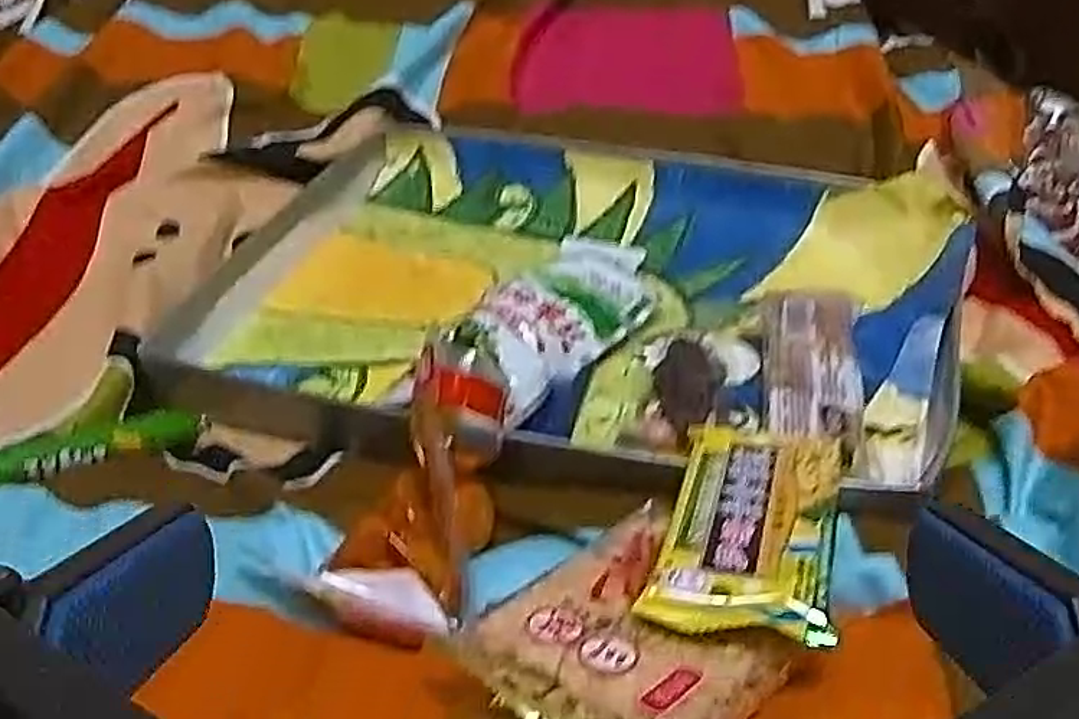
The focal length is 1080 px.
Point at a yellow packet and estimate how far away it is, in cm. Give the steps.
Position in the image: (751, 542)
Edge pixels: (670, 529), (833, 543)
Size in the image = sqrt((833 - 670)^2 + (543 - 529)^2) = 164 px
True size ≈ 5.0 cm
Depth = focal length * true size / size in the image = 1080 * 5.0 / 164 = 32.9 cm
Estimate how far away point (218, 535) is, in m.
0.371
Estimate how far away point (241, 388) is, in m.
0.452
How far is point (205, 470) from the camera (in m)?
0.424
